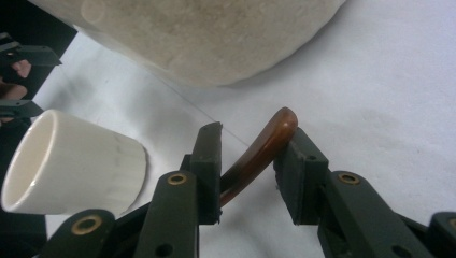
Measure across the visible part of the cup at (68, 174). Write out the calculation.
True size ≈ 8.6 cm
Edge pixels: (14, 154), (135, 199)
Apparent size = sqrt((135 - 14)^2 + (199 - 154)^2) = 129 px
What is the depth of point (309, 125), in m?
0.119
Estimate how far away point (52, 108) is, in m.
0.377
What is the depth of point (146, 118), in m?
0.209
